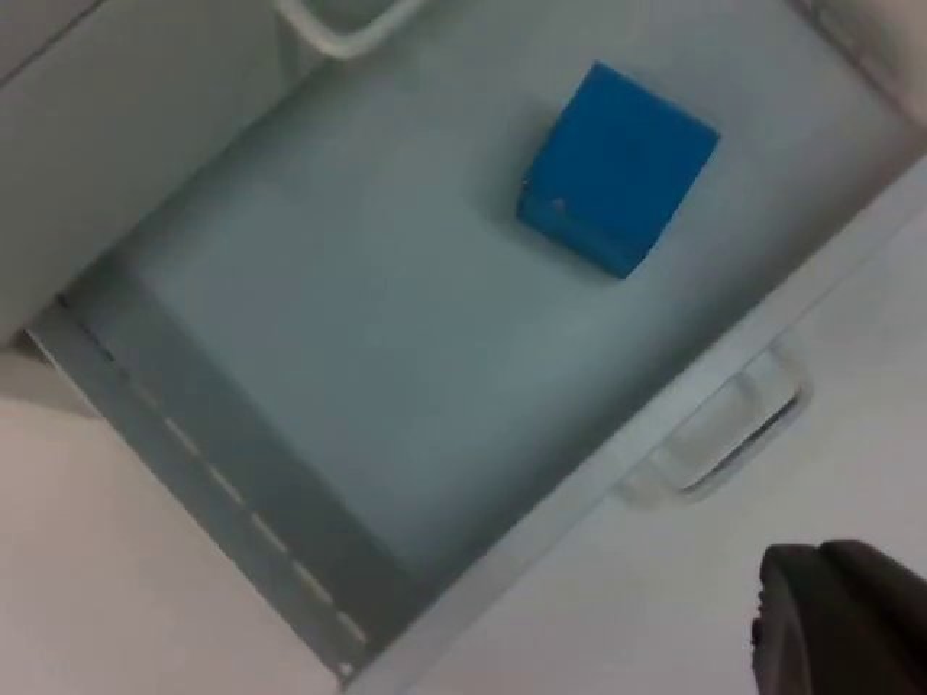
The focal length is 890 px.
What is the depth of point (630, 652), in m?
0.326
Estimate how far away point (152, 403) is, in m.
0.340
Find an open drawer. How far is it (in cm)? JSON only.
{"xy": [435, 420], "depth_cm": 34.1}
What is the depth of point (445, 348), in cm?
35.2
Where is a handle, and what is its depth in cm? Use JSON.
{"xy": [717, 435], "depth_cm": 33.9}
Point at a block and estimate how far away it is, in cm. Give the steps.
Pixel: (619, 167)
Edges: (566, 246), (660, 96)
Span in the image = sqrt((660 - 566)^2 + (246 - 96)^2) = 177 px
Actual span: about 6.3 cm
Depth = focal length * actual span / span in the image = 890 * 6.3 / 177 = 31.7 cm
